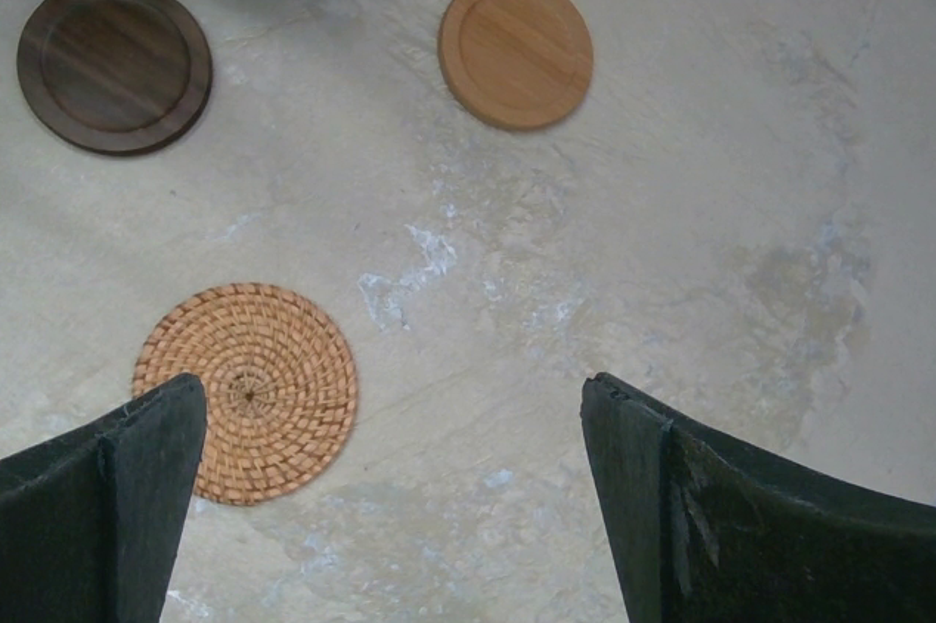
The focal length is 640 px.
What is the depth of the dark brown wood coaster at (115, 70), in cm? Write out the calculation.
Actual span ≈ 9.1 cm
Edges: (27, 22), (201, 110)
Span in pixels = sqrt((201 - 27)^2 + (110 - 22)^2) = 195 px
Distance from the camera = focal length * actual span / span in pixels = 640 * 9.1 / 195 = 29.9 cm
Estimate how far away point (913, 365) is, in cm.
39.7
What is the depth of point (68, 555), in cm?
8.8
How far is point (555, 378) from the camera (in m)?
0.35
